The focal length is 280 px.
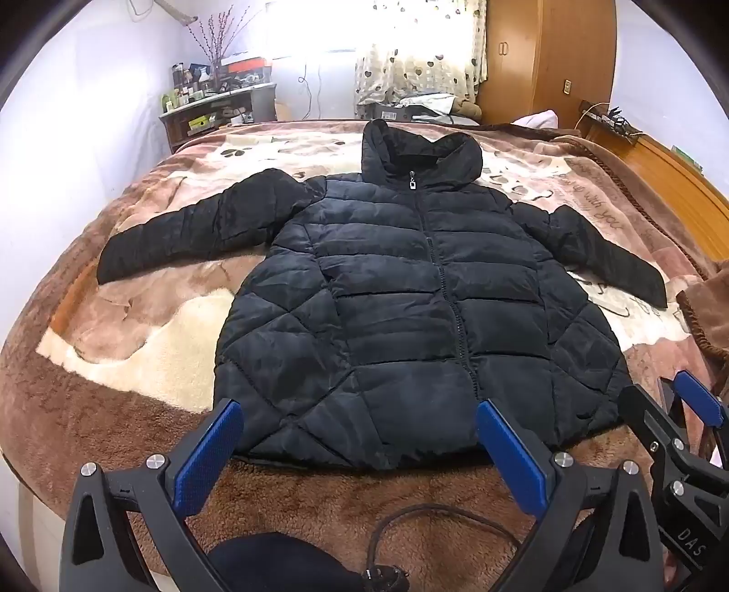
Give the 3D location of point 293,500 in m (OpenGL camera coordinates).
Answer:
(-0.059, -0.156, -0.199)

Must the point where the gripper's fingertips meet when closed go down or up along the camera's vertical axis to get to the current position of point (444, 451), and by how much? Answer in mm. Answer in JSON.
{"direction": "down", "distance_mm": 73}

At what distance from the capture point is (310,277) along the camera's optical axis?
333mm

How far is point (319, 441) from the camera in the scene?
21.3 cm

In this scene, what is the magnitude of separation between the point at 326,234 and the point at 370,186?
0.173 m

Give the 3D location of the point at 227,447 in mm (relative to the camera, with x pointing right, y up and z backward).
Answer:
(-52, -50, -91)

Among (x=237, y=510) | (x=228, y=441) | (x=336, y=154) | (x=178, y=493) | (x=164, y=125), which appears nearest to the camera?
(x=178, y=493)

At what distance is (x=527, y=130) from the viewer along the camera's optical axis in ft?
3.001

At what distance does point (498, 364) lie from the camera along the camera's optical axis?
0.263 m

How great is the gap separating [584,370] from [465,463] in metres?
0.192

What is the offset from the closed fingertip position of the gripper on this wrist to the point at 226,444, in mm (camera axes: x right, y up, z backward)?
(-52, -14, 40)

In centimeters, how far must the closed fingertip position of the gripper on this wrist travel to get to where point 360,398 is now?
12.4

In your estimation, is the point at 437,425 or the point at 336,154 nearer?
the point at 437,425

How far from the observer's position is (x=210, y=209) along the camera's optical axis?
41.5 cm

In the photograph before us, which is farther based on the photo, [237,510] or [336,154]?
[336,154]

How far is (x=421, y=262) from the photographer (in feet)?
1.186

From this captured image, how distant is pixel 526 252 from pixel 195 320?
0.495 metres

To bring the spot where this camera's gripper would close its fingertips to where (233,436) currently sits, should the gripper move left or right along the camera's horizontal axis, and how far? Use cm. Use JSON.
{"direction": "left", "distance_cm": 5.2}

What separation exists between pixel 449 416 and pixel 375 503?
0.099m

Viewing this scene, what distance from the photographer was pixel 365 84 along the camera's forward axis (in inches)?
54.64

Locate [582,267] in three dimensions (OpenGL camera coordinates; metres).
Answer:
(0.415, 0.096, -0.402)

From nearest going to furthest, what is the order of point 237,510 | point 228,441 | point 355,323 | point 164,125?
point 228,441, point 237,510, point 355,323, point 164,125

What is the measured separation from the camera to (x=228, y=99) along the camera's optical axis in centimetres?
126.5

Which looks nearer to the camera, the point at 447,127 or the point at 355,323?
the point at 355,323

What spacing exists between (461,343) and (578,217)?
43.3cm

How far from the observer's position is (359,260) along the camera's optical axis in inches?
13.87

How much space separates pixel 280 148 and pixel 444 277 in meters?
0.751
